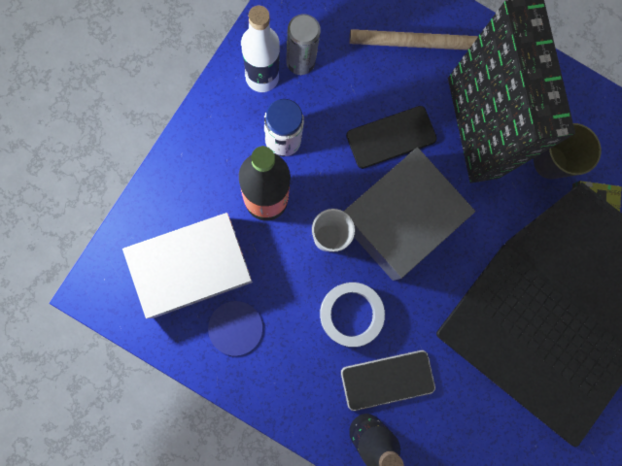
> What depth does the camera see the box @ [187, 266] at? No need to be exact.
100 centimetres.
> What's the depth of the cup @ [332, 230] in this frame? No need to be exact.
108 centimetres.
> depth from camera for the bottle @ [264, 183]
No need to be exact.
85 centimetres.
